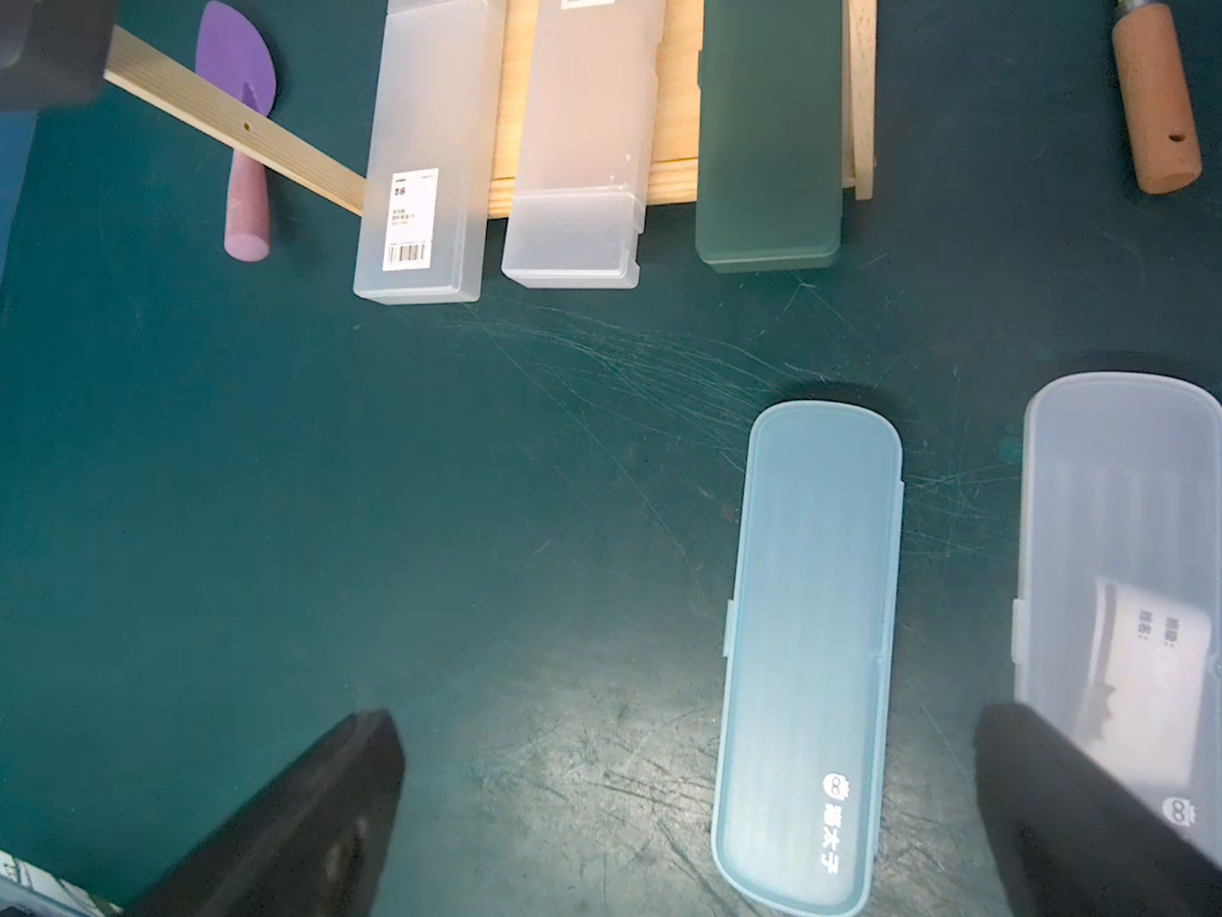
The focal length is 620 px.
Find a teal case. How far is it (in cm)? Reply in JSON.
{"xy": [810, 654], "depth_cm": 29.4}
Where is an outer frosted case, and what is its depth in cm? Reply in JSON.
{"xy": [426, 136], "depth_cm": 36.3}
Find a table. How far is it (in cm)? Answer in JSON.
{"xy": [266, 501], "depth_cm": 41.7}
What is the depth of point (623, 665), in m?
0.332
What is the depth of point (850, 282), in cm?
32.9
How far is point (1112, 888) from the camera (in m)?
0.074
